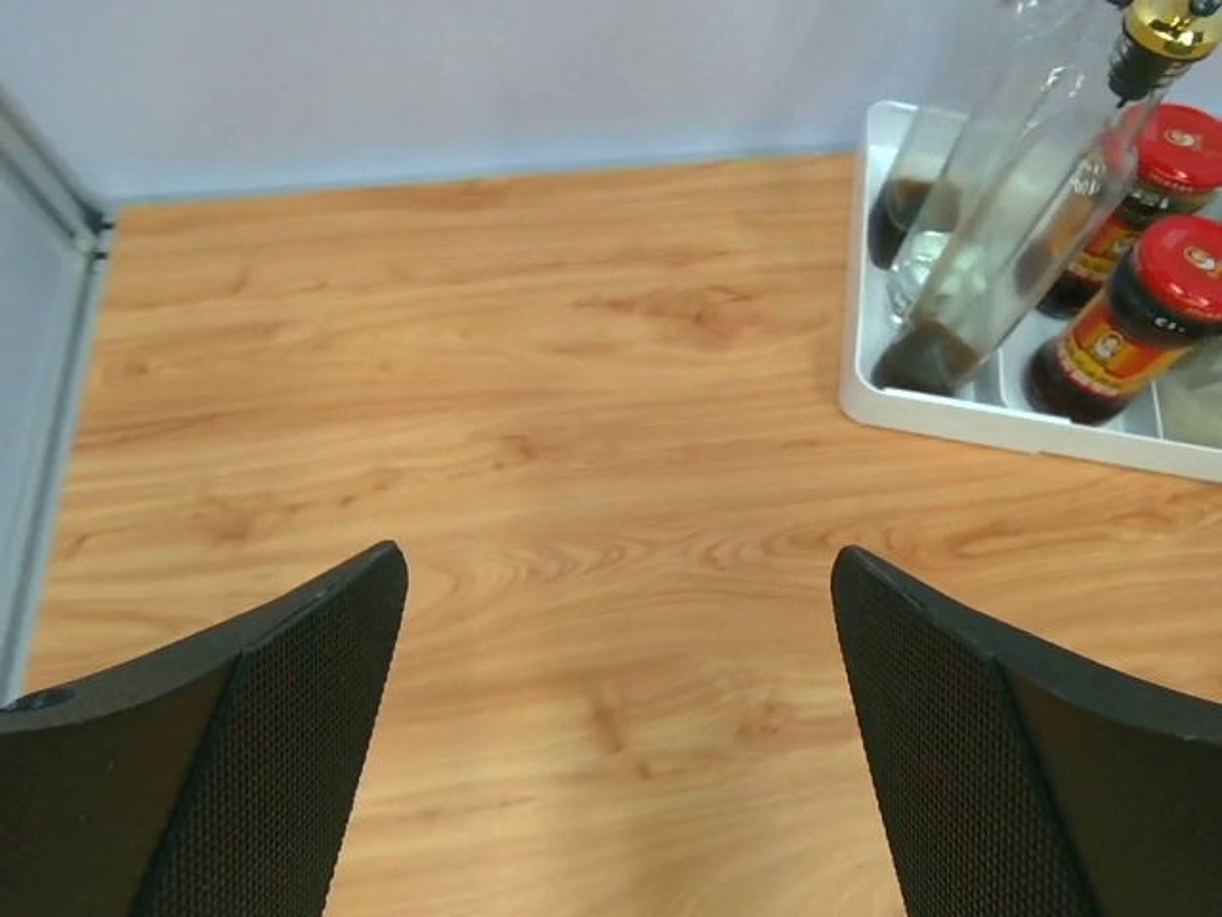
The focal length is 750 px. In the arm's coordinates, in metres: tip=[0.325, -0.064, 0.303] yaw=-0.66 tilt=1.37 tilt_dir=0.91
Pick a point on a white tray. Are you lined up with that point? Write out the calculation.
White tray: at (990, 411)
Spot straight below the gripper: (616, 760)
Gap right in the picture: about 0.229 m
Gap up in the picture: about 0.198 m
Picture right, in the arm's axes = (cos(yaw), sin(yaw)) = (cos(-0.66), sin(-0.66)) = (0.790, -0.613)
Picture up, in the arm's axes = (-sin(yaw), cos(yaw)) = (0.613, 0.790)
Move = gap right * picture right + gap up * picture up = 0.229 * (0.790, -0.613) + 0.198 * (0.613, 0.790) = (0.302, 0.016) m
Goal = tip + move = (0.325, -0.064) + (0.302, 0.016) = (0.627, -0.048) m
Length of the move = sqrt(0.302^2 + 0.016^2) = 0.302 m
Lined up (within 0.02 m)? 0.302 >= 0.02, so no
